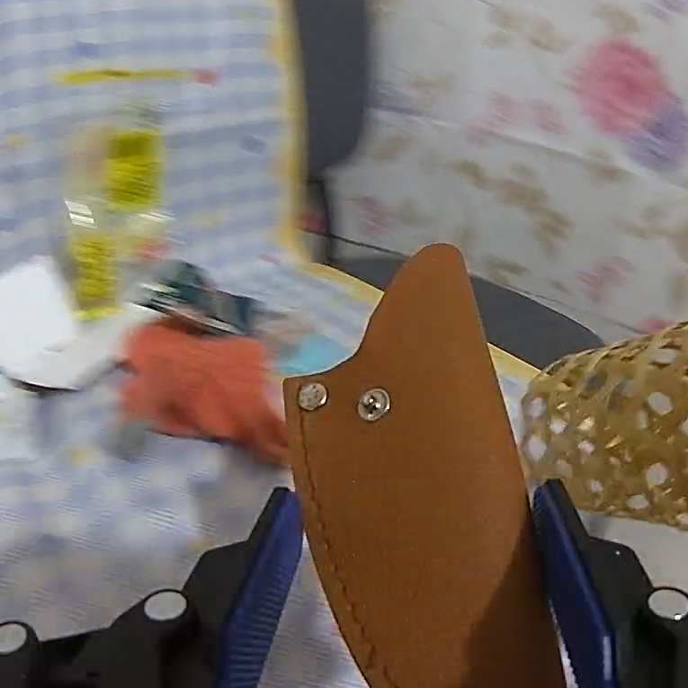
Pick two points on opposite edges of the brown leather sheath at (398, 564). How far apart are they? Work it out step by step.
Physical size ~ 4.7 cm
Edge pixels: (320, 582), (533, 534)
Size in the image = sqrt((533 - 320)**2 + (582 - 534)**2) = 218 px
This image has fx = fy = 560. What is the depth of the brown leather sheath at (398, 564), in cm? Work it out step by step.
Depth = focal length * physical size / size in the image = 560 * 4.7 / 218 = 12.1 cm
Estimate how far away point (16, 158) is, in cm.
32.4
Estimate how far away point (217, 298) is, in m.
0.346
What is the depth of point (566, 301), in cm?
66.7
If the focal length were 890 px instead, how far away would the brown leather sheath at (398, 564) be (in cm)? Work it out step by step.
Depth = focal length * physical size / size in the image = 890 * 4.7 / 218 = 19.2 cm
